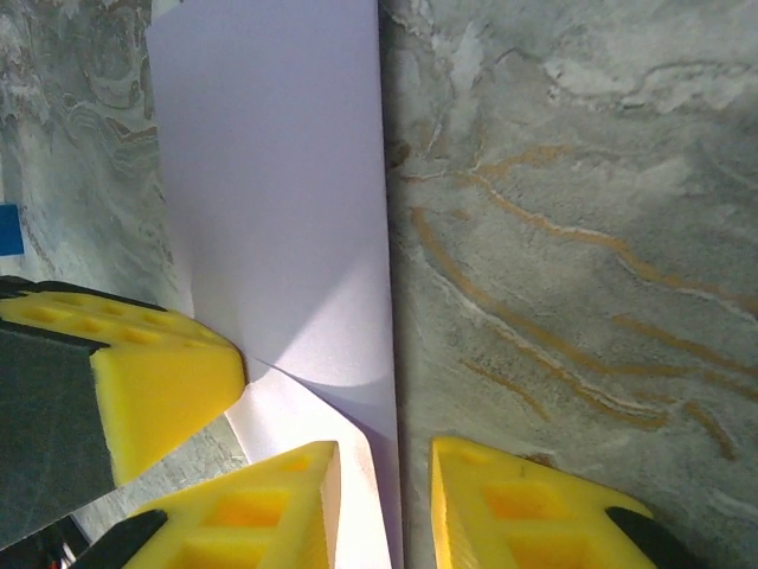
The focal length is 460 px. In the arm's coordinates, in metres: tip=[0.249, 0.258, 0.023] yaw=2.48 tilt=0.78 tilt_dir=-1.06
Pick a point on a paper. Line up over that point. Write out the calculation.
Paper: pixel (267, 83)
Spot straight below the gripper: (410, 445)
Gap right in the image ≈ -0.038 m
Gap up in the image ≈ 0.080 m
Image right, in the arm's axes = (cos(yaw), sin(yaw)) = (cos(2.48), sin(2.48)) = (-0.789, 0.614)
Image up, in the arm's axes = (-sin(yaw), cos(yaw)) = (-0.614, -0.789)
Move = gap right × image right + gap up × image up = -0.038 × (-0.789, 0.614) + 0.080 × (-0.614, -0.789) = (-0.019, -0.086) m
New position = tip + move = (0.249, 0.258) + (-0.019, -0.086) = (0.230, 0.172) m
Length of the move = √((-0.019)² + (-0.086)²) = 0.088 m
Lined up before moving (within 0.02 m)? 0.088 ≥ 0.02, so no
